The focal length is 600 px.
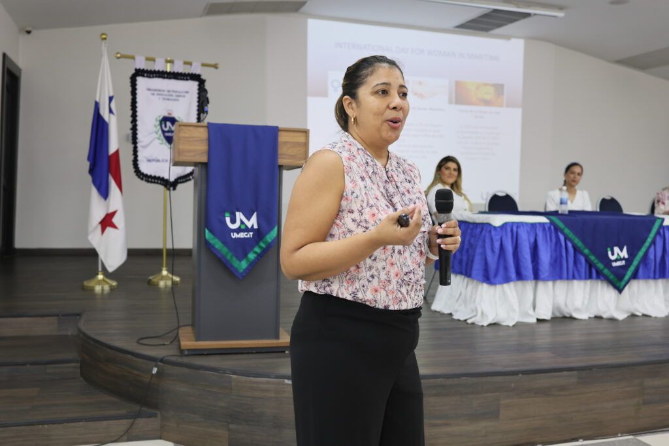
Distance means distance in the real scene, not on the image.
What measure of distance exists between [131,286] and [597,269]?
366cm

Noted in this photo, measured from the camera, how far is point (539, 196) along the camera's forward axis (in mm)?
8852

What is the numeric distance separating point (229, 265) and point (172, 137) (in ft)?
9.94

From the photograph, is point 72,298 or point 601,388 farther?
point 72,298

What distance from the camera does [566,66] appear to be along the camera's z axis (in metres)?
8.98

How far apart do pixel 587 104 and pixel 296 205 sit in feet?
29.7

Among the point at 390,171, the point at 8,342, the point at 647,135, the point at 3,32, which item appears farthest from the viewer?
the point at 647,135

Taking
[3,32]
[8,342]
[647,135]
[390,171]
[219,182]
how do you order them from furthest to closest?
1. [647,135]
2. [3,32]
3. [8,342]
4. [219,182]
5. [390,171]

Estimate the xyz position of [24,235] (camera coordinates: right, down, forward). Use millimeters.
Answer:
(-3627, 145, 7016)

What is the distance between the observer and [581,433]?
2.81 m

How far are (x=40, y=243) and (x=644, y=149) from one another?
351 inches

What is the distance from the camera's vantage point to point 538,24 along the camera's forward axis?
7.86 m

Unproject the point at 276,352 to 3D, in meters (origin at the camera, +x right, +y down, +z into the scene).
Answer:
(-0.28, 0.63, 2.90)

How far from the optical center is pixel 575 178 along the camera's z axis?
603cm

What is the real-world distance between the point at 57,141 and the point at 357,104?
6.65m

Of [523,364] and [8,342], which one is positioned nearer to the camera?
[523,364]

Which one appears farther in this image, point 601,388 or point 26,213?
point 26,213

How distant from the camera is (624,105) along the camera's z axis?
372 inches

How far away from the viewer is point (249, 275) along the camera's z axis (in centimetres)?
283

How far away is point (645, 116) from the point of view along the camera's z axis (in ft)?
31.5

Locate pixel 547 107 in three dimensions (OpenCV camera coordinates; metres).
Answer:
(3.13, -1.70, 8.81)

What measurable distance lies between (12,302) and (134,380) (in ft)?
5.83

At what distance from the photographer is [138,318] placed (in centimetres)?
366
